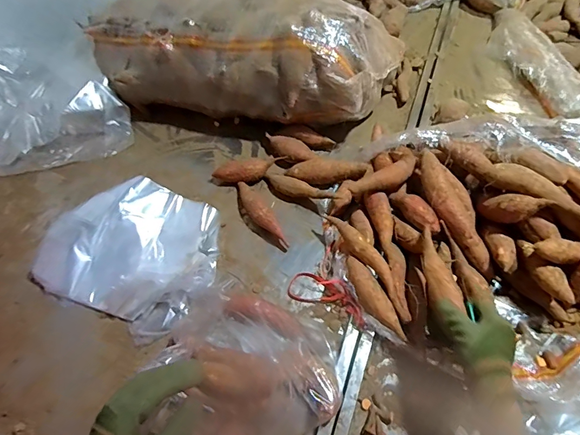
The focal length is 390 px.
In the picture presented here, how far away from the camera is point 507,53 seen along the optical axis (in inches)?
37.67

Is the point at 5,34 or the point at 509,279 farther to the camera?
the point at 5,34

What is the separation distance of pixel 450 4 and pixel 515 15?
0.663ft

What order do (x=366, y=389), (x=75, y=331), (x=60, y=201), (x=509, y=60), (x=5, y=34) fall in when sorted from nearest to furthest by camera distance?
(x=366, y=389) < (x=75, y=331) < (x=60, y=201) < (x=509, y=60) < (x=5, y=34)

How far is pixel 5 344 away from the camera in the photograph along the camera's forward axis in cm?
66.6

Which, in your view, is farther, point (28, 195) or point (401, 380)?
point (28, 195)

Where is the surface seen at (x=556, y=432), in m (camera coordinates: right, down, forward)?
(0.359, 0.289, 0.492)

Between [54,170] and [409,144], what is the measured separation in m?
0.755

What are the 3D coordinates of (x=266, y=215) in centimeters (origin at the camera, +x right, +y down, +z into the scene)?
(-4.2, -0.4, 73.1)

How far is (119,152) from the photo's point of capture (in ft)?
3.033

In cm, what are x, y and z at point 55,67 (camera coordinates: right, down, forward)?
(-56.8, -36.6, 99.8)

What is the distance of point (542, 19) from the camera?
1031 mm

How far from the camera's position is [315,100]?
2.603 feet

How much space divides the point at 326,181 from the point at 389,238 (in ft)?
0.633

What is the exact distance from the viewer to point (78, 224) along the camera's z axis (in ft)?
2.374

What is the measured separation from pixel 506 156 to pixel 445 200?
5.06 inches

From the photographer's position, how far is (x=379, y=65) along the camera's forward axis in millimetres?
831

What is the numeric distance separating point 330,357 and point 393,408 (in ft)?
0.381

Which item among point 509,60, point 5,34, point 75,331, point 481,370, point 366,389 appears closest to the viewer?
point 481,370

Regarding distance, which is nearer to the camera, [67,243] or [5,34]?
[67,243]

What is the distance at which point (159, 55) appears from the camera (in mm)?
836

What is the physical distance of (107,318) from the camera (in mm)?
683

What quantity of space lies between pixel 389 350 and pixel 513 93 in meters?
0.741
